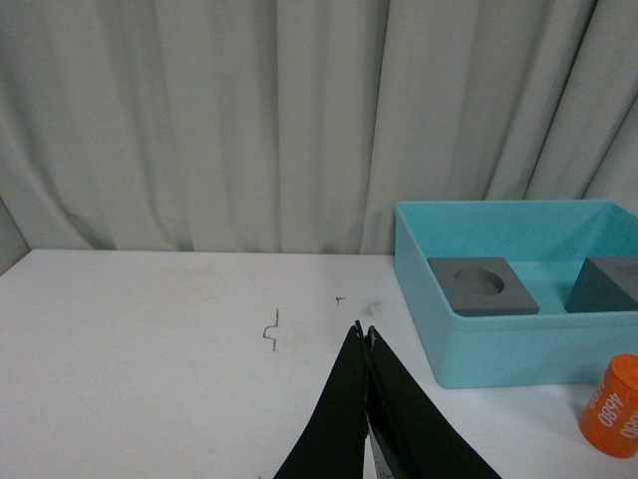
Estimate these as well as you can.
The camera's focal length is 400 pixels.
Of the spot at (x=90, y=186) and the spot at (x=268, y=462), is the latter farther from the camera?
No.
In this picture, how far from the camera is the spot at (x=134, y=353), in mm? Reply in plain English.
443 millimeters or so.
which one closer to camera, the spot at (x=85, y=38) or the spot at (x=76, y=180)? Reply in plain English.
Closer: the spot at (x=85, y=38)
